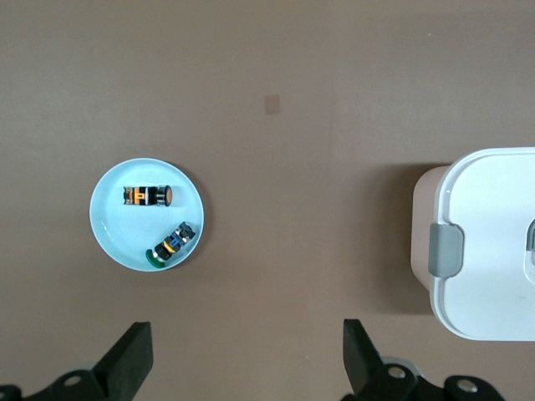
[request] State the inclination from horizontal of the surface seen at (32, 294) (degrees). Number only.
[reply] 0
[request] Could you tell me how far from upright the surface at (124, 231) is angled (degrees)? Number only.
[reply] 89
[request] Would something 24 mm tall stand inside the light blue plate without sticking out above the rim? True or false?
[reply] False
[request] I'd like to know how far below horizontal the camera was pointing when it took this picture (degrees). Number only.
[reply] 83
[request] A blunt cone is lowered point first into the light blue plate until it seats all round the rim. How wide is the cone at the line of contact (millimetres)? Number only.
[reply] 176
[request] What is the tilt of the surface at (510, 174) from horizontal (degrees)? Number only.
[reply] 3
